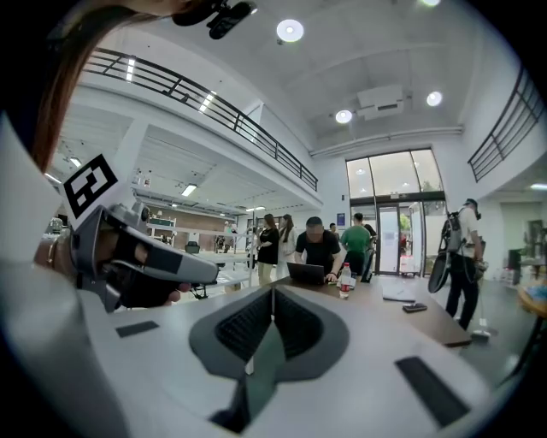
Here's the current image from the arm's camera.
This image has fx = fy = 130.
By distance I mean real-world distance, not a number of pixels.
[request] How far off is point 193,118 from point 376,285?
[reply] 9.5 feet
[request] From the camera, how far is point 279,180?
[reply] 9.3 feet
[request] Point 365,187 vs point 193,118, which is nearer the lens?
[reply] Point 193,118
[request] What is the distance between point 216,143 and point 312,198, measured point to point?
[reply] 10.5 feet
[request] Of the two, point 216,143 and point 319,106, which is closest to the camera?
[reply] Point 216,143
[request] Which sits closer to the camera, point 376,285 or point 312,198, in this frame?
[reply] Point 376,285
